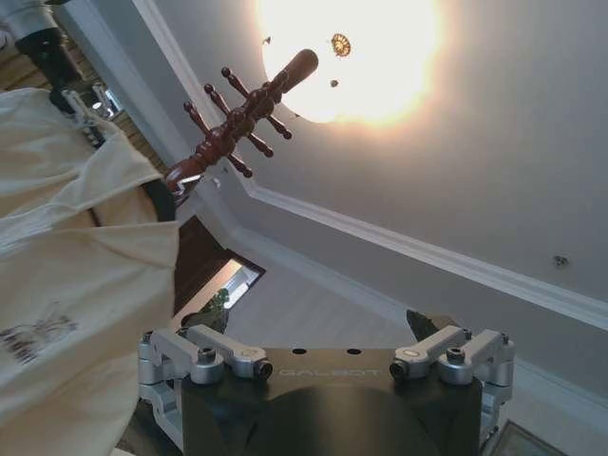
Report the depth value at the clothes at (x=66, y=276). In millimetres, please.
546
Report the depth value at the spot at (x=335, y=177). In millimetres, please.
3144
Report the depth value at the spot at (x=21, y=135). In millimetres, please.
550
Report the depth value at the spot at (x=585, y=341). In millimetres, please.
2386
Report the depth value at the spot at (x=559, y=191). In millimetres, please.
1913
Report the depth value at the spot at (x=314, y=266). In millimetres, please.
4549
